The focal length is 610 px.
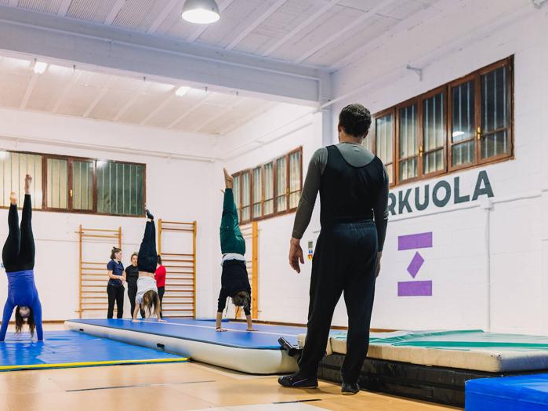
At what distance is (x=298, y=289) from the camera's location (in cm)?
1099

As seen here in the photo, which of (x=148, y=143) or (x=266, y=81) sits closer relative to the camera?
(x=266, y=81)

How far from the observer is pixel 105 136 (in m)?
13.3

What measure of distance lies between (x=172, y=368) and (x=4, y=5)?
5.85 m

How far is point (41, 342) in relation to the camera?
5848 millimetres

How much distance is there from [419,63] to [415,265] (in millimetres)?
2706

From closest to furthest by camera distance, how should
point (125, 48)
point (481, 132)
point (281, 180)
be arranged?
1. point (481, 132)
2. point (125, 48)
3. point (281, 180)

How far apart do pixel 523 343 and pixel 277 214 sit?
894cm

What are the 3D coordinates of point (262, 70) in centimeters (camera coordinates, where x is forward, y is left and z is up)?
(966, 19, 212)

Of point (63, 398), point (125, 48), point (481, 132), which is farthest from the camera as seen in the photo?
point (125, 48)

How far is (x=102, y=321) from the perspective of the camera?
816cm

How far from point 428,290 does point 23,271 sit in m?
4.79

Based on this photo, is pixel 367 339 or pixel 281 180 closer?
pixel 367 339

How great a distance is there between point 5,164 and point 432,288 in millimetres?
8991

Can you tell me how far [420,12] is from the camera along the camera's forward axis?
810 centimetres

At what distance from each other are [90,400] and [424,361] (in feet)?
5.20

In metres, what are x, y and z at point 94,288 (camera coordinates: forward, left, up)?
(12.94, 3.79, -1.75)

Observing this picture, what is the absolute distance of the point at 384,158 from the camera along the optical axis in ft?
29.3

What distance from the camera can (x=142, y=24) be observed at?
8449mm

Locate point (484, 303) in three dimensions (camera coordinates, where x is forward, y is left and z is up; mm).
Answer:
(6929, -2381, -1115)

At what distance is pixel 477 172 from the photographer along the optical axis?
282 inches

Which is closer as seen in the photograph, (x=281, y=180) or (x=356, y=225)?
(x=356, y=225)

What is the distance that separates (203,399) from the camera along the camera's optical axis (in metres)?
2.88
